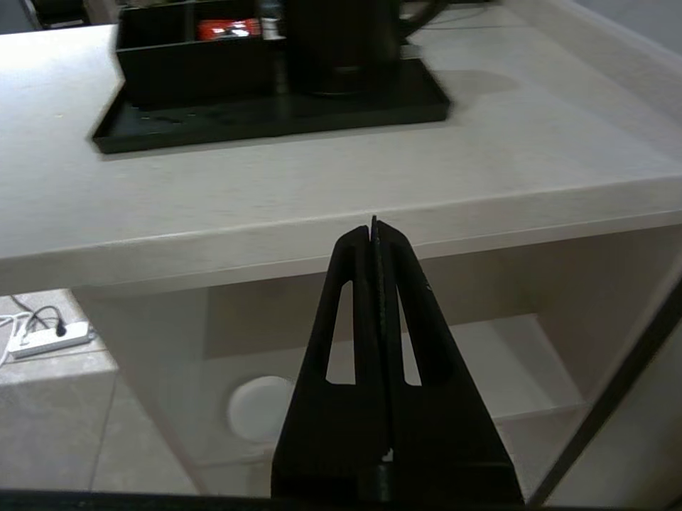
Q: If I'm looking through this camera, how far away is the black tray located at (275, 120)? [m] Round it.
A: Its depth is about 0.46 m.
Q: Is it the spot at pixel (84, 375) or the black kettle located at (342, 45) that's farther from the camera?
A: Probably the spot at pixel (84, 375).
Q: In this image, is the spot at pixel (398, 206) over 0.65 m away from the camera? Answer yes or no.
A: No
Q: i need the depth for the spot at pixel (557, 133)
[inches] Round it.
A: It's 17 in away.
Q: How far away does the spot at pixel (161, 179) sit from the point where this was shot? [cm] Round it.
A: Estimated at 40 cm.
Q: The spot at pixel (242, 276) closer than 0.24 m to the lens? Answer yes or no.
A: No
